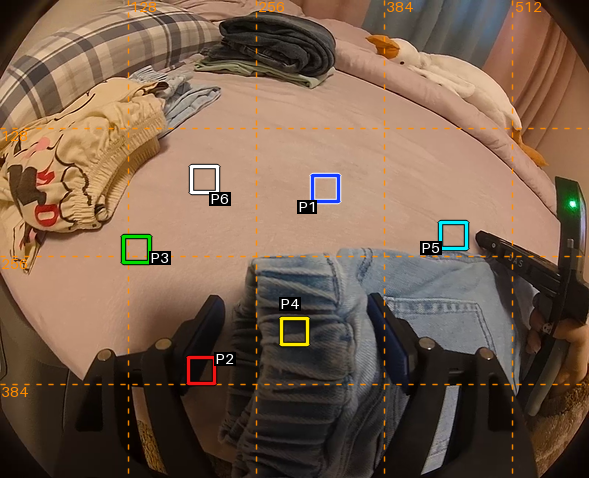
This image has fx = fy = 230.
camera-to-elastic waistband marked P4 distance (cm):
7.7
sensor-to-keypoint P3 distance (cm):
11.9
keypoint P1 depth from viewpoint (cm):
17.6
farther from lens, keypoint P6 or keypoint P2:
keypoint P6
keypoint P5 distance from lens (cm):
18.1
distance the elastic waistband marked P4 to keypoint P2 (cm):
4.2
